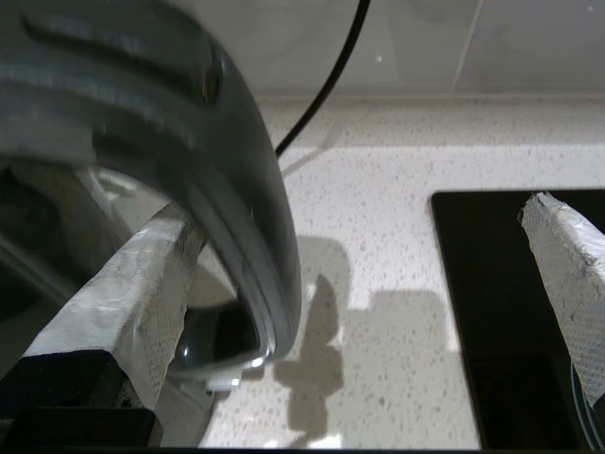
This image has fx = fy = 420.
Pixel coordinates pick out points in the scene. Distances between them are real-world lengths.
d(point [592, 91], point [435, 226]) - 18.8 centimeters
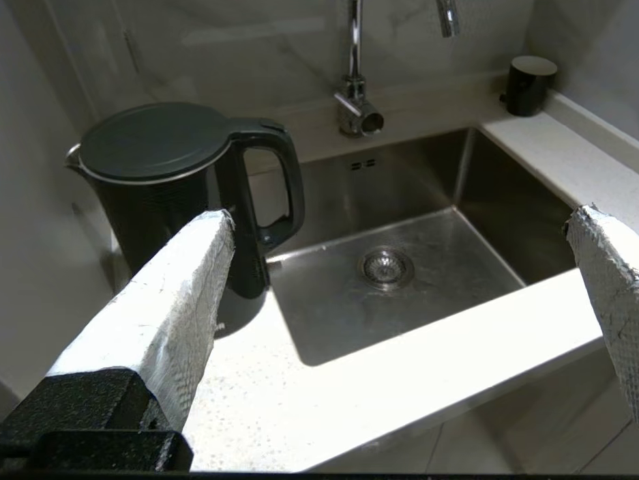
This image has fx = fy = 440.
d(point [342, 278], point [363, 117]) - 31.5 centimeters
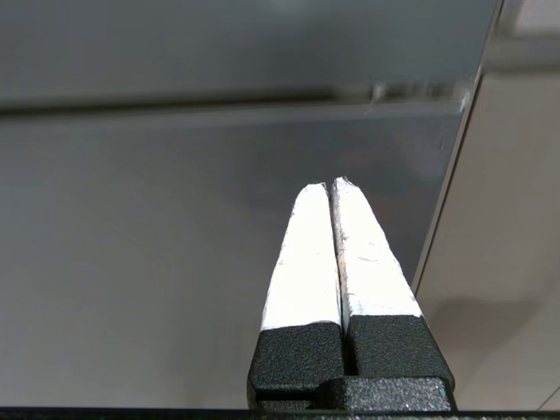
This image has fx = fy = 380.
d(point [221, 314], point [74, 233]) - 13.0 centimeters
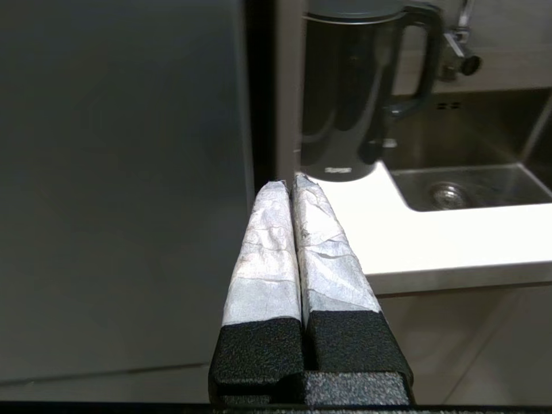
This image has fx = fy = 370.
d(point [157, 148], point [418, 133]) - 82.0 centimeters
